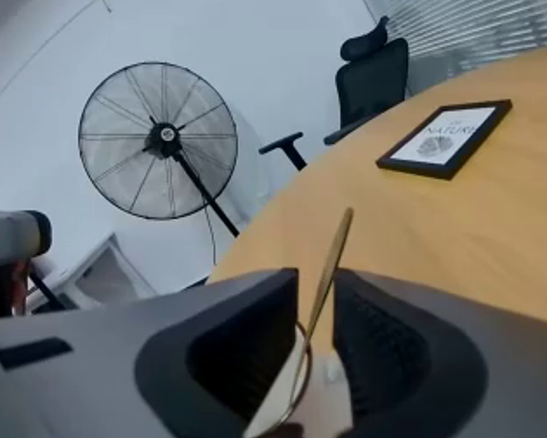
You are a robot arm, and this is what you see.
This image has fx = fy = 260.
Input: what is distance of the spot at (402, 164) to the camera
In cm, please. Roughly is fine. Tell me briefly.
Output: About 36 cm.
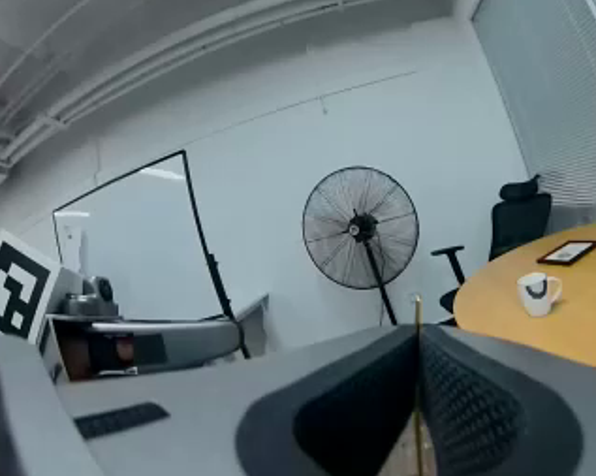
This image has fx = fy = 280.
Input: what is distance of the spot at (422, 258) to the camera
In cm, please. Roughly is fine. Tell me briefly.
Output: About 199 cm.
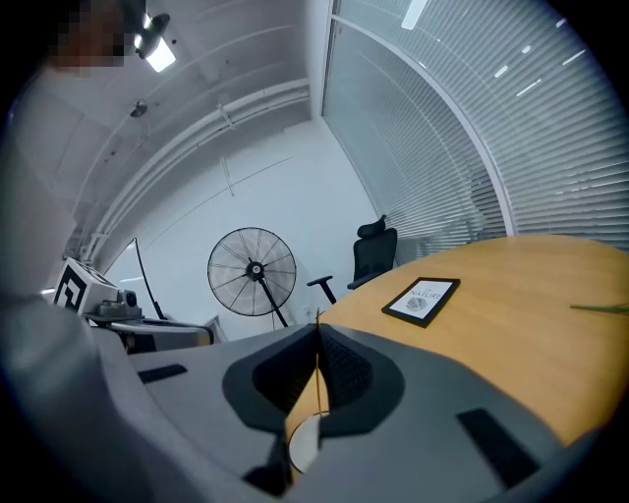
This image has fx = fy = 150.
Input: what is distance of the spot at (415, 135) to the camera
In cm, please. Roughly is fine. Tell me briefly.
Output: About 59 cm.
